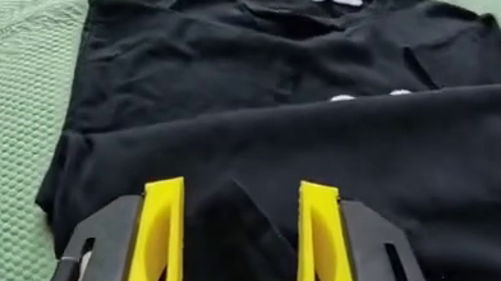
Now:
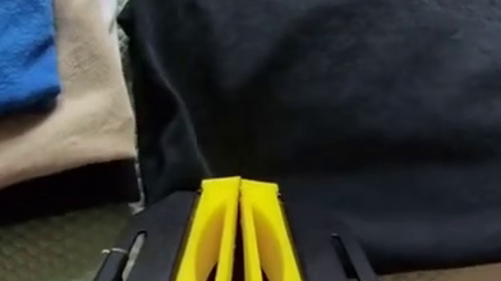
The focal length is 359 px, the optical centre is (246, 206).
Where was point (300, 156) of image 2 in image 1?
out of view
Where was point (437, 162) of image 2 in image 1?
out of view
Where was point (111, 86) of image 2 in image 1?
out of view
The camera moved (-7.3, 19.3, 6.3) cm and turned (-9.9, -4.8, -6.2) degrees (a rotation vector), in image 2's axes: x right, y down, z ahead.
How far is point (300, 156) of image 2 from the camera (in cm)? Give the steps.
Same point in image 1: out of view, so can't triangulate
Estimated depth ≈ 18.1 cm
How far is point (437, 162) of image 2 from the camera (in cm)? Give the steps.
Same point in image 1: out of view, so can't triangulate
Estimated depth ≈ 18.6 cm
